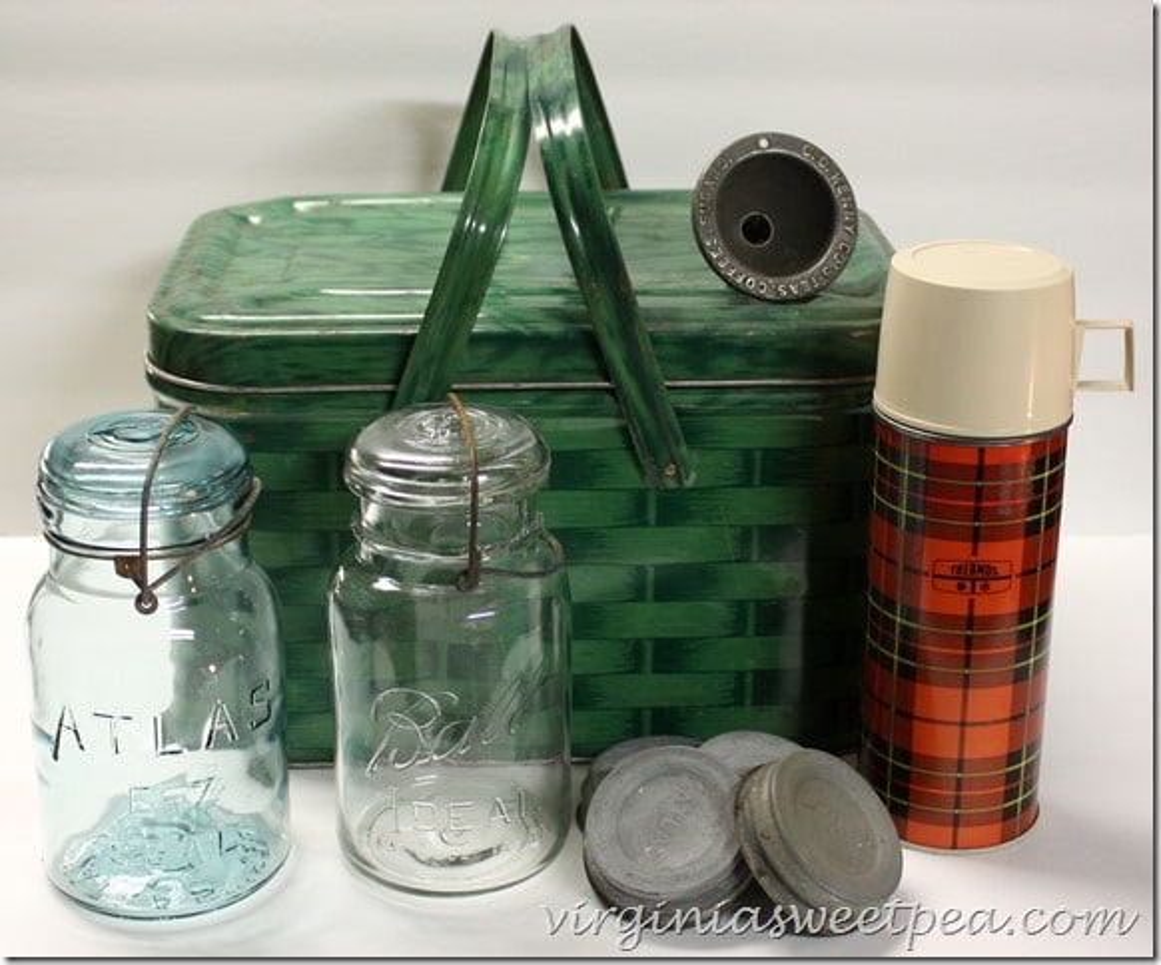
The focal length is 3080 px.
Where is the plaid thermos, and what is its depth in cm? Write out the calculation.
Location: (968, 535)
Edge pixels: (944, 846), (986, 242)
Size in the image = √((986 - 944)² + (846 - 242)²) = 605 px
Real size ≈ 25.1 cm
Depth = focal length · real size / size in the image = 3080 · 25.1 / 605 = 127.8 cm
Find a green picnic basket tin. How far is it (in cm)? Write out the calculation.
Location: (601, 381)
Edge pixels: (224, 208), (858, 591)
Size in the image = √((858 - 224)² + (591 - 208)²) = 741 px
Real size ≈ 31.9 cm
Depth = focal length · real size / size in the image = 3080 · 31.9 / 741 = 132.6 cm
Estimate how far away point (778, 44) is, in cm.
156.7
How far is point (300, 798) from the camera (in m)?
1.36
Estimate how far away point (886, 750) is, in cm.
132.1
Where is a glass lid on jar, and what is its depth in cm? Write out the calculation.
Location: (126, 459)
Edge pixels: (40, 471), (248, 461)
Size in the image = √((248 - 40)² + (471 - 461)²) = 208 px
Real size ≈ 8.3 cm
Depth = focal length · real size / size in the image = 3080 · 8.3 / 208 = 122.9 cm
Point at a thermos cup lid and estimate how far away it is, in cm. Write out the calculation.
Location: (980, 339)
Edge pixels: (882, 327), (1130, 363)
Size in the image = √((1130 - 882)² + (363 - 327)²) = 251 px
Real size ≈ 10.1 cm
Depth = focal length · real size / size in the image = 3080 · 10.1 / 251 = 123.9 cm
